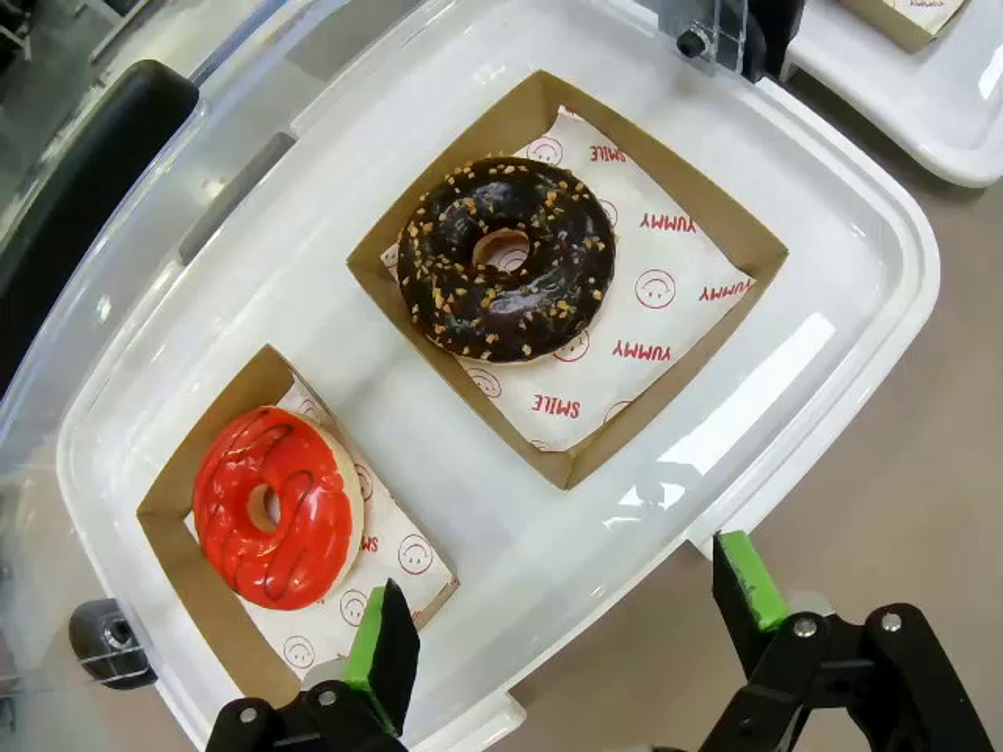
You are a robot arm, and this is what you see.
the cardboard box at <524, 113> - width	14.7 centimeters
